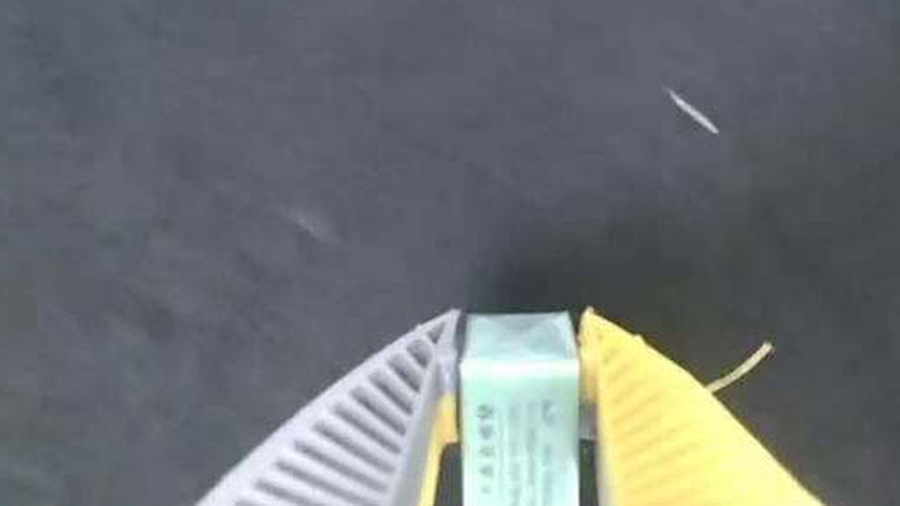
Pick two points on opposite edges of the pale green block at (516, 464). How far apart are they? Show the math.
Real size ≈ 1.8 cm
Endpoints: (462, 466), (579, 463)
Size in pixels = √((579 - 462)² + (466 - 463)²) = 117 px
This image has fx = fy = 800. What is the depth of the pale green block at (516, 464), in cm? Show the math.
Distance from the camera = focal length · real size / size in pixels = 800 · 1.8 / 117 = 12.3 cm
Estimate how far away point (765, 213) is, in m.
0.166
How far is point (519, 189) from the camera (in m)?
0.159
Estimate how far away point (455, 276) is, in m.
0.160
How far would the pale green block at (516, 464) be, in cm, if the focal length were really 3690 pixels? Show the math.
Distance from the camera = focal length · real size / size in pixels = 3690 · 1.8 / 117 = 56.8 cm
